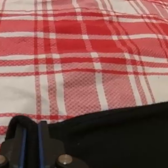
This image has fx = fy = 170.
The red plaid bed near (37, 18) sits 192 mm from the camera.
Measured from the camera, the closer of the black pants near (162, 130) and the point at (134, 40) is the black pants near (162, 130).
From where the picture was taken, the point at (106, 90) is about 152 mm away.
Of the point at (165, 158) and the point at (105, 60), the one with the larger depth is the point at (105, 60).
The distance from the camera to the point at (65, 7) minus the distance to the point at (33, 93) comes out to 87 mm.
The photo places the point at (134, 112) at a depth of 148 mm.
